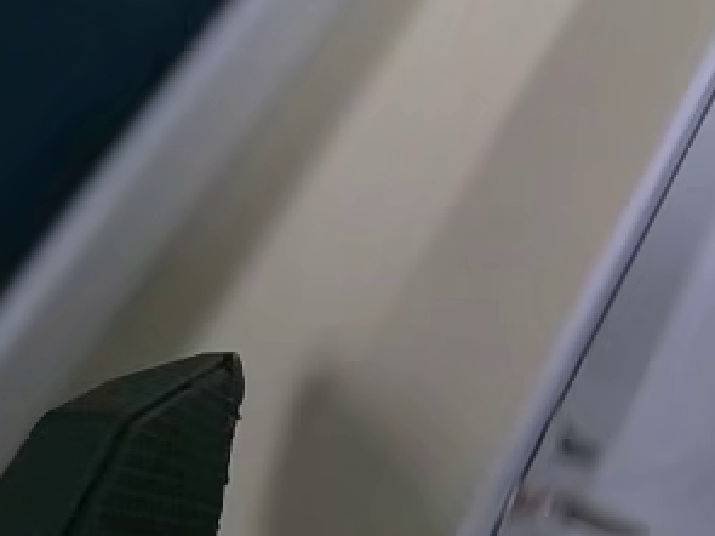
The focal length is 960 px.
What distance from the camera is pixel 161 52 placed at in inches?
4.98

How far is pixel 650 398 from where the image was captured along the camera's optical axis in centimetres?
11.4

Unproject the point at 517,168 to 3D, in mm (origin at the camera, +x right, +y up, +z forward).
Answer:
(21, 13, 124)

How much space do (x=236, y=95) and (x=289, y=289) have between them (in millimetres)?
26

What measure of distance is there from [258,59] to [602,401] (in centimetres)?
6.1

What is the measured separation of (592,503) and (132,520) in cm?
5.7

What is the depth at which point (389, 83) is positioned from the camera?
12.8 centimetres

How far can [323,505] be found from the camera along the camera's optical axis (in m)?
0.108

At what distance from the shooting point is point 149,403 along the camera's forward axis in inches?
3.14

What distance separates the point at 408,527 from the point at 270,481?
0.054ft

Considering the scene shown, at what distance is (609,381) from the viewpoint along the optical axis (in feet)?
0.377

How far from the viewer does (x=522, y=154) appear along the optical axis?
0.124 m

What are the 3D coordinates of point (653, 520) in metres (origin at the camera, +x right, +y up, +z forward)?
(0.035, -0.030, 0.107)

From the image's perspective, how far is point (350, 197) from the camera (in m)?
0.122

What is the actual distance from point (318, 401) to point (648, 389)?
4.0 centimetres

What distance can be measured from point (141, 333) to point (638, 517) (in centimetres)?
6.2

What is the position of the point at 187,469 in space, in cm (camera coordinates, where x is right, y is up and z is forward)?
(-1.5, -1.8, 8.5)

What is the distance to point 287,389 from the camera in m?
0.113
